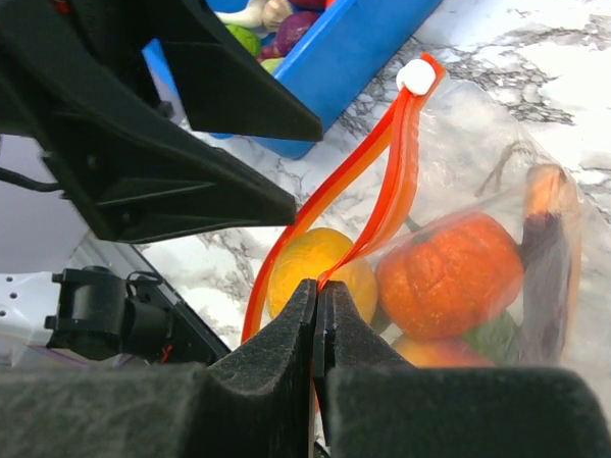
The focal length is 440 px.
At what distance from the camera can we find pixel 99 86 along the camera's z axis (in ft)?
0.50

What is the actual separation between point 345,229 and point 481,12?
0.29m

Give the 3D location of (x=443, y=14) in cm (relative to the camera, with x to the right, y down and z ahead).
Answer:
(16.4, -25.5, 51.3)

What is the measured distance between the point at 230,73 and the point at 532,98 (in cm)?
32.9

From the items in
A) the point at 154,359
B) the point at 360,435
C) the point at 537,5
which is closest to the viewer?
the point at 360,435

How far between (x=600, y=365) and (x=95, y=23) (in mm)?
358

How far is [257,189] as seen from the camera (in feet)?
0.59

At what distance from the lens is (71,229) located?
0.76 metres

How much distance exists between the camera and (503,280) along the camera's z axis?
8.23 inches

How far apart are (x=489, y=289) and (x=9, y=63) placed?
0.675 ft

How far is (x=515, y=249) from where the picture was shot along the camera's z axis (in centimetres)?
21.2

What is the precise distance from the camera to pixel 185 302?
1.921ft

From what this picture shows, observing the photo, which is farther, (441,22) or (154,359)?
(154,359)

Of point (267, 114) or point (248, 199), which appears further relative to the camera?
point (267, 114)

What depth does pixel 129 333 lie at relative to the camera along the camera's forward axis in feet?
1.67

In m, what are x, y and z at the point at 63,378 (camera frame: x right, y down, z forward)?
(-0.018, 0.011, 0.035)

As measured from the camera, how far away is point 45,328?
0.44 metres

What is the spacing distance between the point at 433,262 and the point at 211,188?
0.11m

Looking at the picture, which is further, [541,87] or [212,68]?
[541,87]

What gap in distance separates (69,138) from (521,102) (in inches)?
15.79

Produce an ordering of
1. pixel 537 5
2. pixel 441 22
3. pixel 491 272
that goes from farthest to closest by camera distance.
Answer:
pixel 441 22 → pixel 537 5 → pixel 491 272

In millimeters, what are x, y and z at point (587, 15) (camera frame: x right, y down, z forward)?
(278, -211, 412)

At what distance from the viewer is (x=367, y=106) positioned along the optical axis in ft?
1.73
